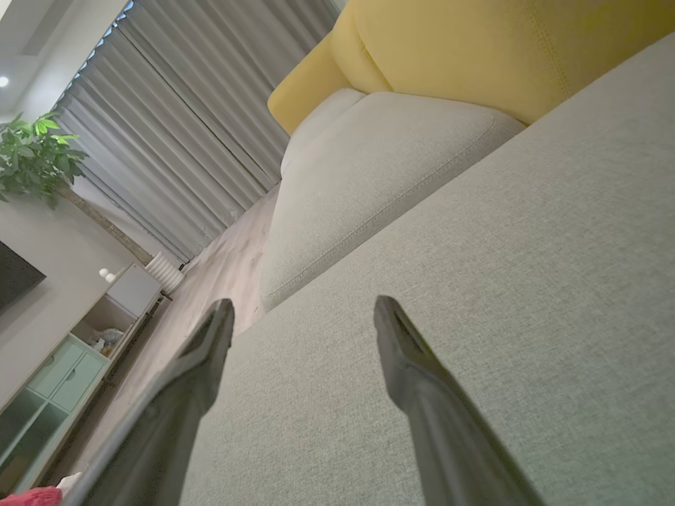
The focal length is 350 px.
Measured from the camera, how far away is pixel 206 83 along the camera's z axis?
3374 mm

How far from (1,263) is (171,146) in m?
1.925

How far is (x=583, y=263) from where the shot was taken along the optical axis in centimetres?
22.2

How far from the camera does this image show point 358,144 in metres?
0.894

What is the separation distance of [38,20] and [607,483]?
13.539 feet

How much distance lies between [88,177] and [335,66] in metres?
2.927

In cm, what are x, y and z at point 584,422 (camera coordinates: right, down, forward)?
(11.3, 7.8, 16.2)

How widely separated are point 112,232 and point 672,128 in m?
3.777

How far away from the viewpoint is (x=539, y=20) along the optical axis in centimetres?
47.8

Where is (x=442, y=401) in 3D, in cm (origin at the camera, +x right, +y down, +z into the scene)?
(2.2, 3.1, 7.2)

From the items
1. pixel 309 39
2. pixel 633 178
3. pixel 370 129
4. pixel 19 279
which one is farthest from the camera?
pixel 309 39

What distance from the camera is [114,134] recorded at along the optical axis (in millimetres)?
3453

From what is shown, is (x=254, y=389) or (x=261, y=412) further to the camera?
(x=254, y=389)

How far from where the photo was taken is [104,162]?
3.555 meters

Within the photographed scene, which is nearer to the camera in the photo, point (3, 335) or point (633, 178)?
point (633, 178)

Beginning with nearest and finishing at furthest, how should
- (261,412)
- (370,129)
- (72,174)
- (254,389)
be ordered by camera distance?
(261,412)
(254,389)
(370,129)
(72,174)

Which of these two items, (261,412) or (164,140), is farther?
(164,140)

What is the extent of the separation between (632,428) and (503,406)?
0.175 ft

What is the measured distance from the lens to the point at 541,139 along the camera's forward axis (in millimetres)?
366

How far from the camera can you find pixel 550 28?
47.7 centimetres

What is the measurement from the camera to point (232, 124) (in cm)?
354.5

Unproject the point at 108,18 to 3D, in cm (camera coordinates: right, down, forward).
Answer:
(-205.4, -212.3, 301.2)

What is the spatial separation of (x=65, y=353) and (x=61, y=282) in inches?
36.67
